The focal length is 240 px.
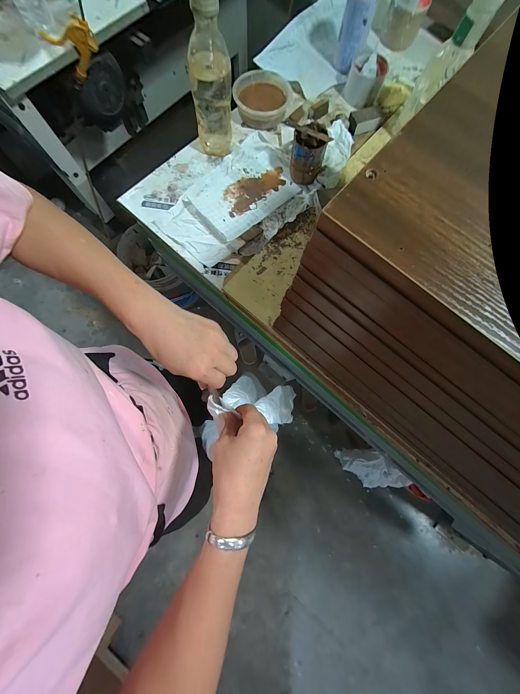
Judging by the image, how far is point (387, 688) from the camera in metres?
1.021

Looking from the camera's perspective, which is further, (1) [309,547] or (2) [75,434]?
(1) [309,547]

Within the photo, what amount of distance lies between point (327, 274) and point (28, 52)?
0.905 m

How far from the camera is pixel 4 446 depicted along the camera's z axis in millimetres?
156

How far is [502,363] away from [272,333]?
31.2 cm

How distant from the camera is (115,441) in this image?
0.761 ft

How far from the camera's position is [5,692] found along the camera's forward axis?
125mm

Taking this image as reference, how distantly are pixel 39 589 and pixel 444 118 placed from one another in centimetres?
44.2

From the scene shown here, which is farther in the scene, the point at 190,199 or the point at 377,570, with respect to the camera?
the point at 377,570

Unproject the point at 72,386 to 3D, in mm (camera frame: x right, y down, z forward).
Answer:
(-166, 35, 208)

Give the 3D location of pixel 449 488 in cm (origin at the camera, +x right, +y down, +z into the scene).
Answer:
(32.1, 23.9, 39.8)

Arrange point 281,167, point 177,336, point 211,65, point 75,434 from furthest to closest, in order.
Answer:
point 281,167, point 211,65, point 177,336, point 75,434

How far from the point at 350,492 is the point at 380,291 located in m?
1.297

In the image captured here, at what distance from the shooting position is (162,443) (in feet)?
1.094

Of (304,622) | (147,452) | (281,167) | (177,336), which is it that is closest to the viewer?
(177,336)

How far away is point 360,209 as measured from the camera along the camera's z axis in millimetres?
168

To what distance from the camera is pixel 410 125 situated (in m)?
0.183

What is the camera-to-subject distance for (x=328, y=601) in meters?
1.091

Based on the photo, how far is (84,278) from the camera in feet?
0.814

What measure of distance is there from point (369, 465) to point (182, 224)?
3.310 ft

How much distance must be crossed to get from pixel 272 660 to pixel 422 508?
37.48 inches

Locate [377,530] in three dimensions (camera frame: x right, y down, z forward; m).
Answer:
(0.580, 0.902, 1.162)

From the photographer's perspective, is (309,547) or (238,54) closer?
(309,547)
